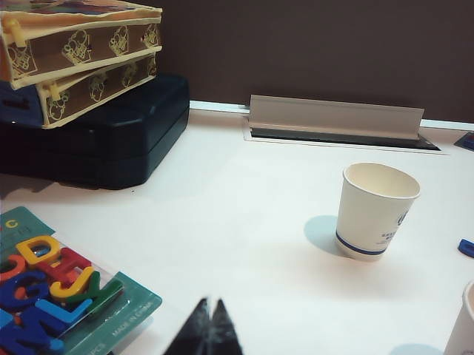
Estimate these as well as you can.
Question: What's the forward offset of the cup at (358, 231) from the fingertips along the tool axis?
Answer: 20.3 centimetres.

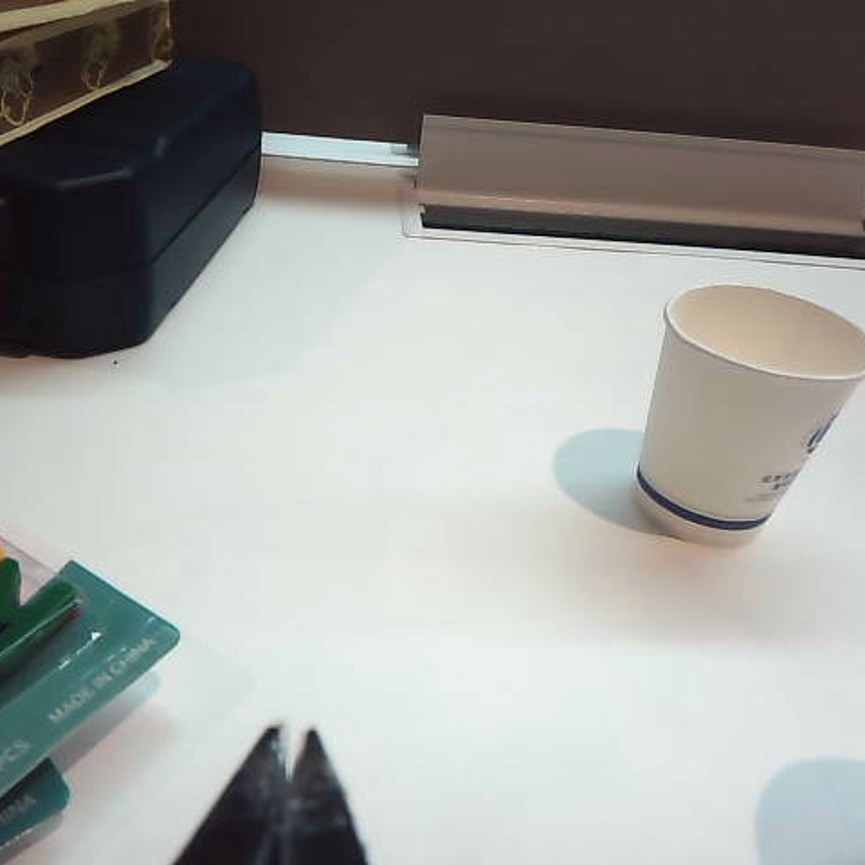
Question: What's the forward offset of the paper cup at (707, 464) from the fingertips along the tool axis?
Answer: 19.7 centimetres.

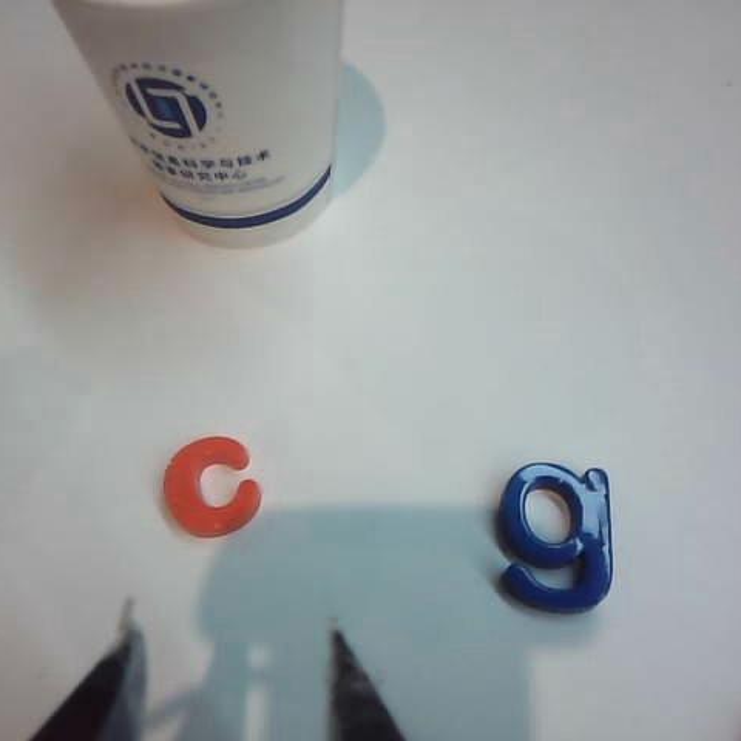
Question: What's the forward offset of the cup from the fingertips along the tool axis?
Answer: 9.4 centimetres.

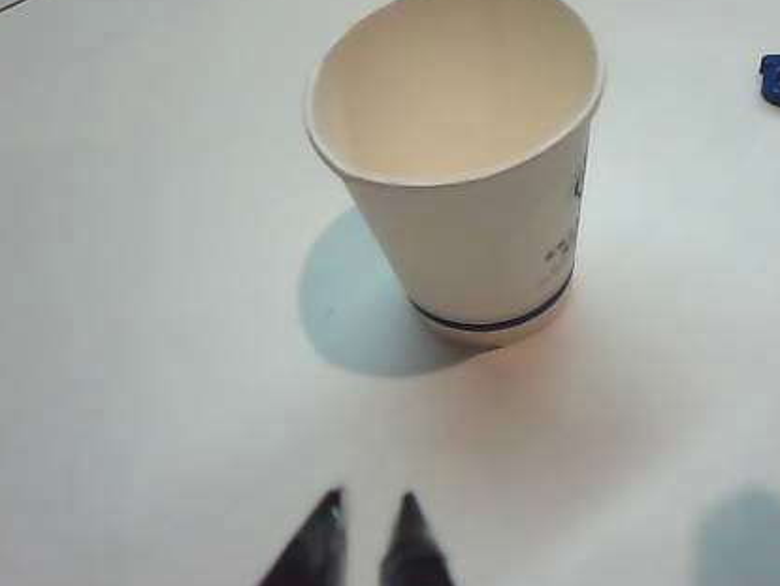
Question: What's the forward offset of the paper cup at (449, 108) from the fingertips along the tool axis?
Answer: 16.1 centimetres.

